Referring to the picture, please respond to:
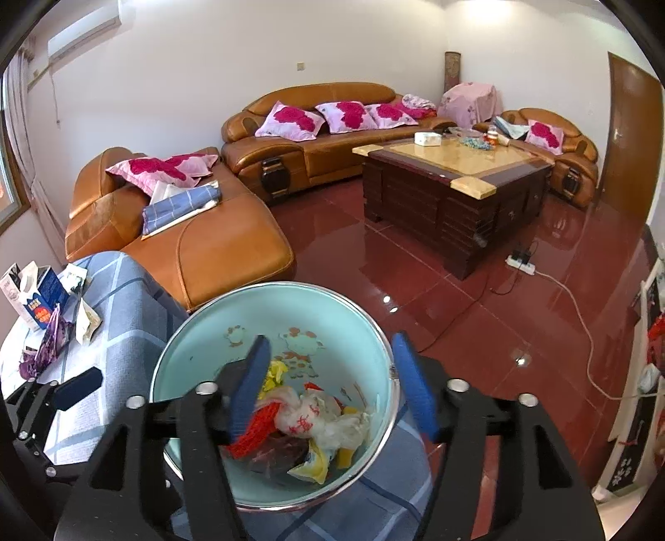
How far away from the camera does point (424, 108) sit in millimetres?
2181

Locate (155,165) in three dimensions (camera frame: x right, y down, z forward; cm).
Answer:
(-98.6, -61.1, 111.9)

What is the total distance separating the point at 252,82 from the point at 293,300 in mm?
2641

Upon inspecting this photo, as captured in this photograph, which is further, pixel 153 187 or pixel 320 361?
pixel 153 187

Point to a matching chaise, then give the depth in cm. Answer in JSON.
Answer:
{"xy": [200, 246], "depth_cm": 78.3}

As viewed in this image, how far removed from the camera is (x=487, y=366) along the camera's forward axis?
735mm

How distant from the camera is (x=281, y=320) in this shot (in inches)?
11.63

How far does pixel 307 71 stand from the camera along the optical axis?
6.979ft

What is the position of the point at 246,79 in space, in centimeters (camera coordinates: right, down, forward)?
(-81.2, -190.1, 189.6)

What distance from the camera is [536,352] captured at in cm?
71.4

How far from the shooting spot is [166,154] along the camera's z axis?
189.5cm

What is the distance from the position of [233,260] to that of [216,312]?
1.763 feet

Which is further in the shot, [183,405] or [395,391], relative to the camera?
[395,391]

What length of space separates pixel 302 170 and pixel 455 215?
118.3 centimetres

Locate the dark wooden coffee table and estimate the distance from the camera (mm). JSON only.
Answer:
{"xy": [453, 196], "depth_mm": 908}

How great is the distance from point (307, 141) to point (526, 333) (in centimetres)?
185.3

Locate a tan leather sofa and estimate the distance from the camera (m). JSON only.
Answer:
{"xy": [333, 137], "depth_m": 1.844}

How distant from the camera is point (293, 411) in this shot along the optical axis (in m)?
0.265

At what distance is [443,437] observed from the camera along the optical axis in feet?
0.200

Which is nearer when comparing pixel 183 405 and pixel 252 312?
pixel 183 405
